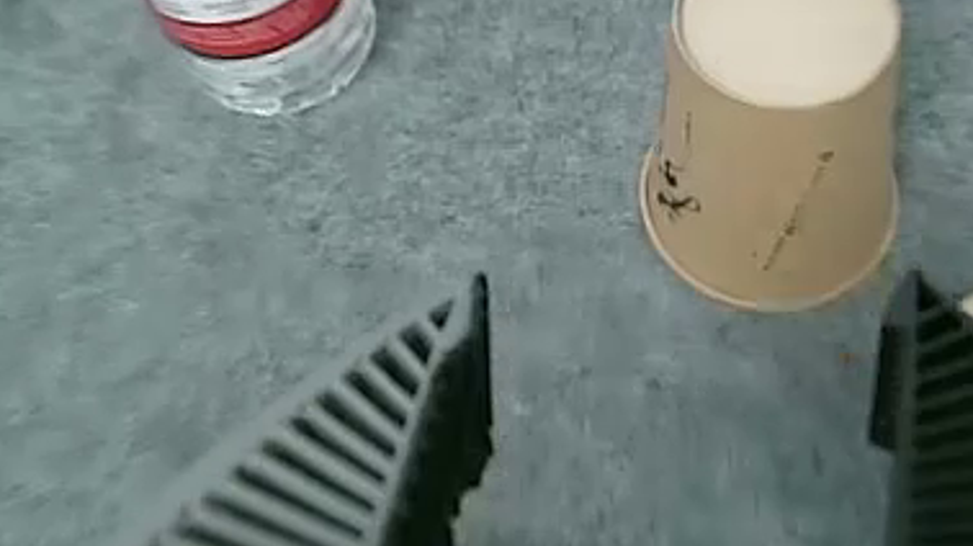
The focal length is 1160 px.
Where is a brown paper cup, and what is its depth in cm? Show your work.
Position in the image: (765, 194)
Endpoints: (663, 120), (892, 124)
Size in pixels = sqrt((892 - 663)**2 + (124 - 120)**2) = 229 px
True size ~ 5.6 cm
Depth = focal length * true size / size in pixels = 1160 * 5.6 / 229 = 28.4 cm
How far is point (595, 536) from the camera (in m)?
0.294
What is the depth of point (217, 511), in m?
0.089
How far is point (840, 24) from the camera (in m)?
0.271
